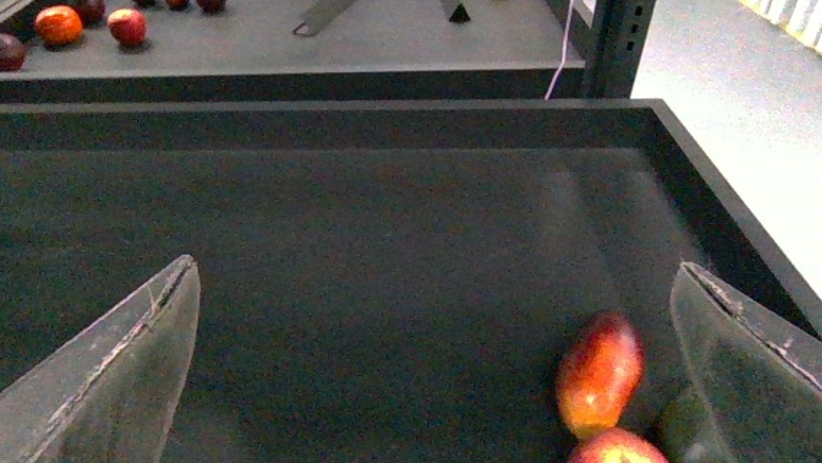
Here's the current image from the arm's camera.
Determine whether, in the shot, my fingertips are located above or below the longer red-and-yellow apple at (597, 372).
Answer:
above
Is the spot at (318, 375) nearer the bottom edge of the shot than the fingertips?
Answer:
yes
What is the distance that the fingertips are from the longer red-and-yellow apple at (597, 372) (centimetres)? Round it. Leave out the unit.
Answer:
44
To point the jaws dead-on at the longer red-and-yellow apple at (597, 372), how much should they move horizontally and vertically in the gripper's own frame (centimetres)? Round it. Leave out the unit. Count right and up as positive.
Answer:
[16, -32]
